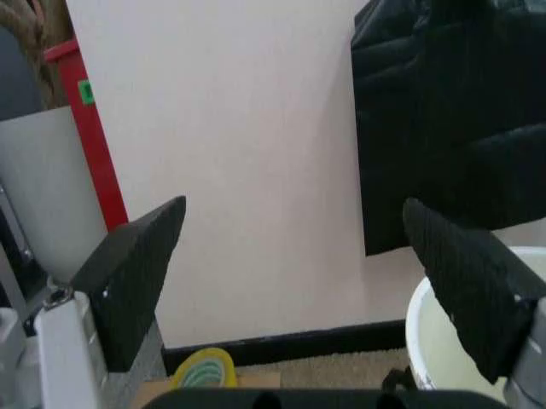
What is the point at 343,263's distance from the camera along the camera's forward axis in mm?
552

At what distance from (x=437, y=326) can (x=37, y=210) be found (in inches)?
37.77

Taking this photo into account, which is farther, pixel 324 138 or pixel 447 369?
pixel 324 138

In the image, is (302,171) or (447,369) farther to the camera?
(302,171)

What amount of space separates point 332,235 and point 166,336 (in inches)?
16.46

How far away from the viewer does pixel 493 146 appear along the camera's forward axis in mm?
411

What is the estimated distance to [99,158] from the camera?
2.213 feet

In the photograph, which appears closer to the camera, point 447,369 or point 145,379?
point 447,369

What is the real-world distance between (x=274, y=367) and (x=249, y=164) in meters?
0.349

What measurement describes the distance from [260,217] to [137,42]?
315 millimetres

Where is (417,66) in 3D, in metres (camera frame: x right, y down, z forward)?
(0.199, -0.144, 0.377)

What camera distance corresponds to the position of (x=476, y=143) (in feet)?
1.347

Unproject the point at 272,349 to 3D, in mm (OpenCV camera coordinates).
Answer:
(1, 242, 618)

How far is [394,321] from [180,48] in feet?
1.889

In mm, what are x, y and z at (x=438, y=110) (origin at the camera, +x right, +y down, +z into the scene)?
(239, -104, 396)

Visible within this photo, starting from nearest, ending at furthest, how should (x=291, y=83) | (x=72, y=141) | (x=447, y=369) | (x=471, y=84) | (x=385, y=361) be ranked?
1. (x=447, y=369)
2. (x=471, y=84)
3. (x=291, y=83)
4. (x=385, y=361)
5. (x=72, y=141)

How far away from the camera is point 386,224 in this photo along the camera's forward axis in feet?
1.521

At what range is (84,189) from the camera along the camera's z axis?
77.3cm

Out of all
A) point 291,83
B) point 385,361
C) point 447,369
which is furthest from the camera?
point 385,361

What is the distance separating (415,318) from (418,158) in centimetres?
22.9

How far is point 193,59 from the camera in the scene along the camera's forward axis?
1.533 feet

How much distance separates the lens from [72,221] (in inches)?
30.60

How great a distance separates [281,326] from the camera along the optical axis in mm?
606
